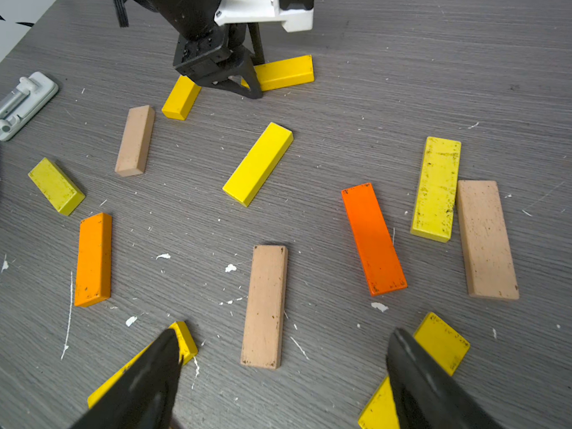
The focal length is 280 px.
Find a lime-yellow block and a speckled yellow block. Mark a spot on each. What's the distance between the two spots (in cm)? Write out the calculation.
Lime-yellow block: pixel (265, 154), depth ≈ 30.1 cm
Speckled yellow block: pixel (431, 223), depth ≈ 23.5 cm
Offset in the image plane ≈ 15.5 cm
Depth offset = 30.1 − 23.5 = 6.6 cm
Distance = √(offset in the image plane² + depth offset²) = √(15.5² + 6.6²) = 16.8 cm
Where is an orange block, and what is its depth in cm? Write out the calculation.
Pixel: (372, 237)
Opposite edges: (356, 244), (389, 234)
Apparent size = √((389 − 356)² + (244 − 234)²) = 34 px
True size ≈ 2.8 cm
Distance = focal length × true size / apparent size = 280 × 2.8 / 34 = 23.1 cm
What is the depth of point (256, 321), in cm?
23.4
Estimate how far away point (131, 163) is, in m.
0.34
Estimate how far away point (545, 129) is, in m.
0.26
